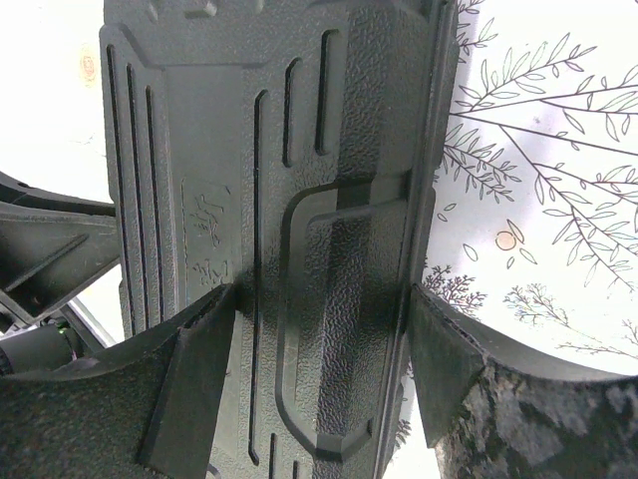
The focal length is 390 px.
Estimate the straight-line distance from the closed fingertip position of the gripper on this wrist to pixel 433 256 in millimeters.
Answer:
50

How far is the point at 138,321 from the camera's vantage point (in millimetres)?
197

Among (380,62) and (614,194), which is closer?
(380,62)

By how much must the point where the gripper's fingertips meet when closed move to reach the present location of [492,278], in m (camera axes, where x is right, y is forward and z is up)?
(0.067, 0.001, 0.005)

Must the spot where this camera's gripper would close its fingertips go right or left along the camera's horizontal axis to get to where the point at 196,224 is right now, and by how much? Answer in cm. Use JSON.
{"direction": "left", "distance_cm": 4.7}

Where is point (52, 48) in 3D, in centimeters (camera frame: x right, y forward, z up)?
(-21.7, 31.0, 15.7)

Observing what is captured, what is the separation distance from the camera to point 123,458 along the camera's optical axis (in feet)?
0.221

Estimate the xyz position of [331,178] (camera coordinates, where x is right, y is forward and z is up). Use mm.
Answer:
(2, 104, 18)

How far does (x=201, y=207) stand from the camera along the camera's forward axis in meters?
0.144

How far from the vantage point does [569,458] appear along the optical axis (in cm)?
5.4

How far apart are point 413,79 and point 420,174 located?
0.029 m

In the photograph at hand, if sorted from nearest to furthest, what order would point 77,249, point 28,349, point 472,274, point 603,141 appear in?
point 603,141 → point 472,274 → point 77,249 → point 28,349

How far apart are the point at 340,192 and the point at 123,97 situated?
0.107m

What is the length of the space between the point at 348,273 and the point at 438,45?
2.76 inches

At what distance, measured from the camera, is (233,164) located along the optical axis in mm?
127

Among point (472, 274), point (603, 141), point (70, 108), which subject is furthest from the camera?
point (70, 108)

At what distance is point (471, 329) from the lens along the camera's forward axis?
0.096 meters

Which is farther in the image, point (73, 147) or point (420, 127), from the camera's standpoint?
point (73, 147)

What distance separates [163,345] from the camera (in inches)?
3.39

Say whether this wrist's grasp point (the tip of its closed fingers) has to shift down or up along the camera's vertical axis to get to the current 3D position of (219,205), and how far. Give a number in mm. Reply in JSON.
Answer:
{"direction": "up", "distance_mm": 32}

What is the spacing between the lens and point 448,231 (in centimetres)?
15.6

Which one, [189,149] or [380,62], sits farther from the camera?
[189,149]

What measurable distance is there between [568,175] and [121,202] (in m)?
0.179

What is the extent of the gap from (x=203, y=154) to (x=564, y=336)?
14.4cm

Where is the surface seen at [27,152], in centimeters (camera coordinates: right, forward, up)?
(-29.8, 38.9, 9.3)

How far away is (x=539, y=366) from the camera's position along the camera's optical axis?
0.070 m

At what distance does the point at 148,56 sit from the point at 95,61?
18.2 cm
